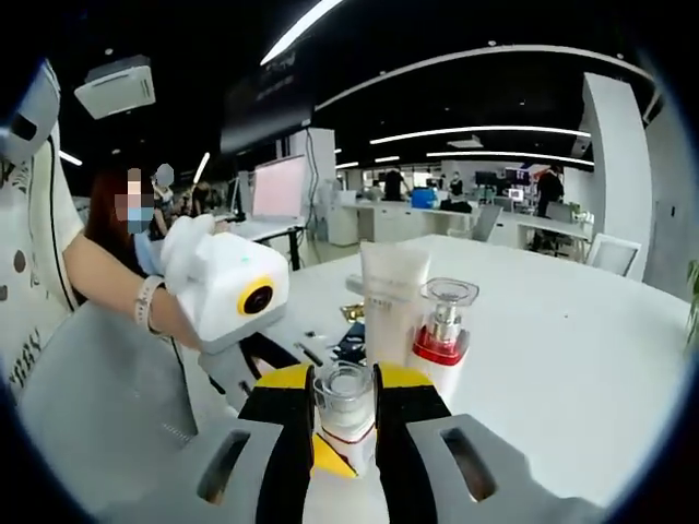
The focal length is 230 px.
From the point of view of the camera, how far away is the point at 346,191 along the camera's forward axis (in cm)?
381.1

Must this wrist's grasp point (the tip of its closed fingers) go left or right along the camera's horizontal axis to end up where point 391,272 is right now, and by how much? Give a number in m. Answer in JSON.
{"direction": "right", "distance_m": 0.023}

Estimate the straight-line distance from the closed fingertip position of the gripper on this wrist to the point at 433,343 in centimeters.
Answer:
5.1

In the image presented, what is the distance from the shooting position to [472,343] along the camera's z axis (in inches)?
12.42

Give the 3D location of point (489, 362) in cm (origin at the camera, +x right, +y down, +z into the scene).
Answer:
(20.9, 14.4, 26.4)

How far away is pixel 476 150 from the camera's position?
419.9 cm

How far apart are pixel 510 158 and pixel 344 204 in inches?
153.49

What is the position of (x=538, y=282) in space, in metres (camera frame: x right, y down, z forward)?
(0.557, 0.055, 0.490)

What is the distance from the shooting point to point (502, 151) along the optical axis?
148.62 inches

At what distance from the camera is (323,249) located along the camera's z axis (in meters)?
3.883

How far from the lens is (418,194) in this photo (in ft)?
8.833

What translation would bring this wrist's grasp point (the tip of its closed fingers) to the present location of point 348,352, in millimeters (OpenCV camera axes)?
(-6, 77, 200)

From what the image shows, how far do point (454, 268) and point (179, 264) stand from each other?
2.294ft

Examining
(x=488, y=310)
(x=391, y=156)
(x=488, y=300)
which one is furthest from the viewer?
(x=391, y=156)

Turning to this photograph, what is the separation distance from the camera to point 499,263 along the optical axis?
2.192 ft

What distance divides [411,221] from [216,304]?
9.115ft

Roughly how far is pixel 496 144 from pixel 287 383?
18.696 ft

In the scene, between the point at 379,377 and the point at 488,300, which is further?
the point at 488,300

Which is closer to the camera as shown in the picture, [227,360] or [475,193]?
[227,360]

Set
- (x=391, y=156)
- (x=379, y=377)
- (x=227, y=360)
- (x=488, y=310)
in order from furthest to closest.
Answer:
1. (x=391, y=156)
2. (x=488, y=310)
3. (x=227, y=360)
4. (x=379, y=377)

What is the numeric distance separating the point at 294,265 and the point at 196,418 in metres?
0.792

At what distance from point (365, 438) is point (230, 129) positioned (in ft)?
3.544

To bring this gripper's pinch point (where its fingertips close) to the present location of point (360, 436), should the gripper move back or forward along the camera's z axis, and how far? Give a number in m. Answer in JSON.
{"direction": "back", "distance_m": 0.021}

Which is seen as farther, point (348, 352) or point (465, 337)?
point (348, 352)

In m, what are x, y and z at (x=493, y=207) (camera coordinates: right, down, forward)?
(1.392, -0.520, 1.812)

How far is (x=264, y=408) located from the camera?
64mm

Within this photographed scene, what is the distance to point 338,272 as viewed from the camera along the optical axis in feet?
2.237
